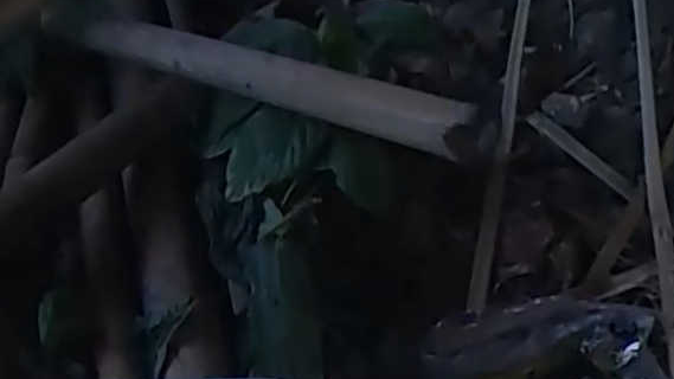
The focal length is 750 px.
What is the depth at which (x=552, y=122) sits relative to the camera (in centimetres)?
108.0

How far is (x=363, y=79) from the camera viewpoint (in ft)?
2.419

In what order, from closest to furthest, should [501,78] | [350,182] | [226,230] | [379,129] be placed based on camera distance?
[379,129]
[226,230]
[350,182]
[501,78]

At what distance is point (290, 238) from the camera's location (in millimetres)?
708

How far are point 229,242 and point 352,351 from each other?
0.550ft

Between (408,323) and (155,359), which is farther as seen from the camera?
(408,323)

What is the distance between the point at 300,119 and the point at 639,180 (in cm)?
49.2

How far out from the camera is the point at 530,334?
80.1cm

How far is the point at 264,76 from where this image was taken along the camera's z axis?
785 mm

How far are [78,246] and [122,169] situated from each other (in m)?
0.103

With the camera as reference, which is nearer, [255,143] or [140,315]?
[140,315]

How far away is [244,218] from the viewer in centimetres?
78.1

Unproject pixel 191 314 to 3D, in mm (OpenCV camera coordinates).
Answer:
(-140, 120, 724)

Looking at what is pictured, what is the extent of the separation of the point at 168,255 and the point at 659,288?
21.76 inches

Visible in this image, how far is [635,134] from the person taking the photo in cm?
105.9

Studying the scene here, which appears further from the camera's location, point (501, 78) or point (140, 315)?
point (501, 78)

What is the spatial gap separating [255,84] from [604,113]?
570 mm

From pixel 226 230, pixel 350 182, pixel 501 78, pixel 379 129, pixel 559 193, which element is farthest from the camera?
pixel 501 78

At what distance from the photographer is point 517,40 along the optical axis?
1.172 metres

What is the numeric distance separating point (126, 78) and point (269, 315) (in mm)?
392

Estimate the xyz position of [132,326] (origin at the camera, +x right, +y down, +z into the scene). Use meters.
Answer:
(-0.195, 0.130, 0.715)

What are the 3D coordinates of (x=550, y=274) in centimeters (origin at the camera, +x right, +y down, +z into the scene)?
(25.3, 10.1, 89.4)

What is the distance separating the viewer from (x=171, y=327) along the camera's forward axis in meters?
0.706
